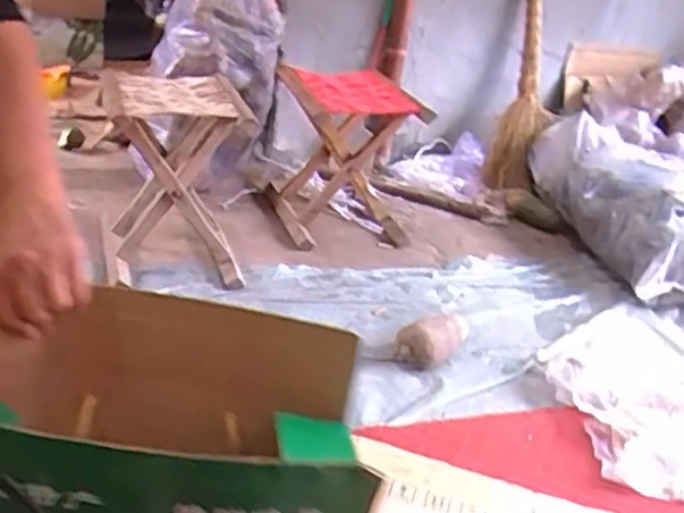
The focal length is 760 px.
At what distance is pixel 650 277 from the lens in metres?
1.639

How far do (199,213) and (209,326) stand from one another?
87.4cm

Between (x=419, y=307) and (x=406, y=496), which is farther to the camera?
(x=419, y=307)

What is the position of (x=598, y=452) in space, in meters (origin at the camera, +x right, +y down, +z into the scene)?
(0.382, 0.292, 1.150)

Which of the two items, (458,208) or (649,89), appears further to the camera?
(649,89)

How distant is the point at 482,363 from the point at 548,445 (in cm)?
24.5

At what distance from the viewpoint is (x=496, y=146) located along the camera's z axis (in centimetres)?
222.4

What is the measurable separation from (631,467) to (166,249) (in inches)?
39.33

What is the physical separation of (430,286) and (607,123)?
115.6 cm

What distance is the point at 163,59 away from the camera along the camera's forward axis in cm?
182.9

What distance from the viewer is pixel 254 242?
167.2 cm

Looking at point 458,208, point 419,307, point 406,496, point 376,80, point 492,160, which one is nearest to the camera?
point 406,496

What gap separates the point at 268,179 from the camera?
201.9 cm

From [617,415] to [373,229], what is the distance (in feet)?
2.539

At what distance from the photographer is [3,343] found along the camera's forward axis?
0.691 metres

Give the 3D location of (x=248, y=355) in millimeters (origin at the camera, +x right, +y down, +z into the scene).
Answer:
(-85, 91, 689)

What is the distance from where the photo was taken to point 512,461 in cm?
110.1

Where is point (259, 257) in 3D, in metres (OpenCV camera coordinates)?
(-0.174, 0.001, 1.587)

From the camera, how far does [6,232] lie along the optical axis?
630 millimetres

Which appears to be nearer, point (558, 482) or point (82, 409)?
point (82, 409)

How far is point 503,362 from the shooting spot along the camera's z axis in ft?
4.473

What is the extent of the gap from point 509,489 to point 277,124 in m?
1.346

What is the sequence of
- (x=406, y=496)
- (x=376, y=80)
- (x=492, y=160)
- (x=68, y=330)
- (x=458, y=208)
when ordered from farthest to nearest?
1. (x=492, y=160)
2. (x=458, y=208)
3. (x=376, y=80)
4. (x=406, y=496)
5. (x=68, y=330)
